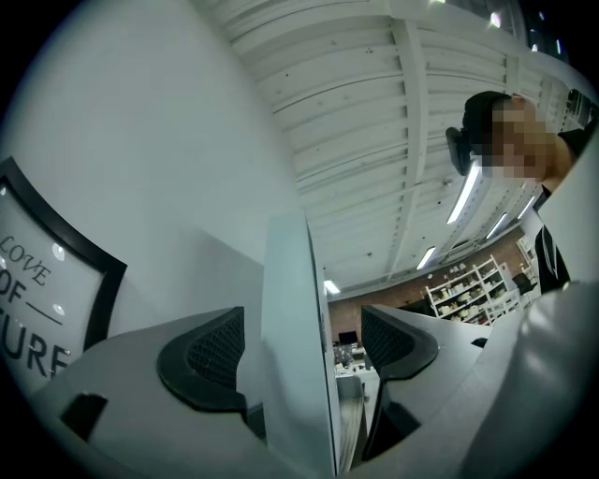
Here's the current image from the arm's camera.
Which sits closer to the camera, the point at (416, 254) or the point at (245, 291), in this frame? Answer: point at (245, 291)
How far away does the point at (376, 230) sit from the point where this was shot? Measure in feet. Leave out the unit. Answer: 7.9
Out of the point at (387, 145) and the point at (347, 284), which one is the farther away? Answer: point at (347, 284)
